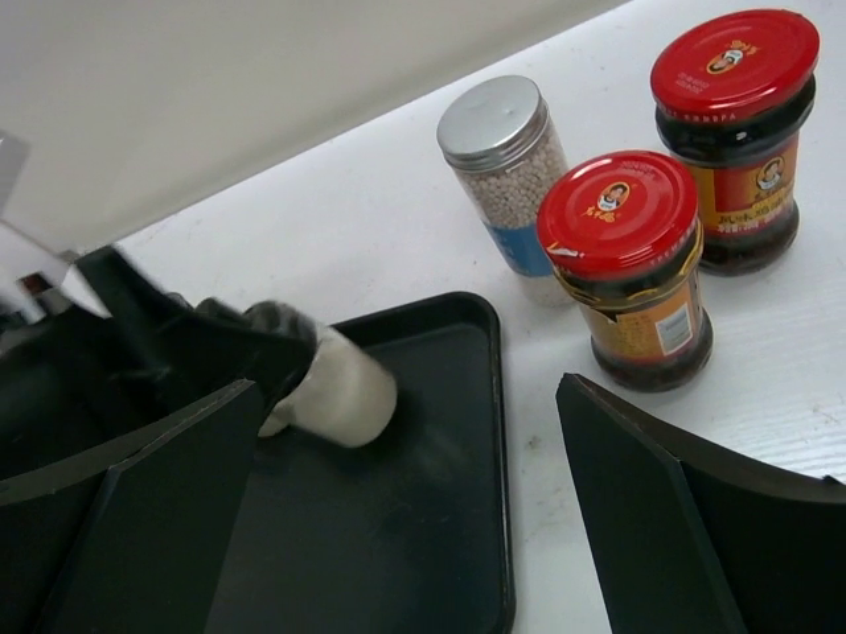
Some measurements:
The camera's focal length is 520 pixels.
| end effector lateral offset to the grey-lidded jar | 4 centimetres right |
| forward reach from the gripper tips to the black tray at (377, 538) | 3 centimetres |
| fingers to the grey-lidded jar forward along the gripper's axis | 15 centimetres |
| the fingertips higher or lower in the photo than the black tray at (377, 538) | higher |
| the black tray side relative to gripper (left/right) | left |
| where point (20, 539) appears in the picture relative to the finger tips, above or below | below |
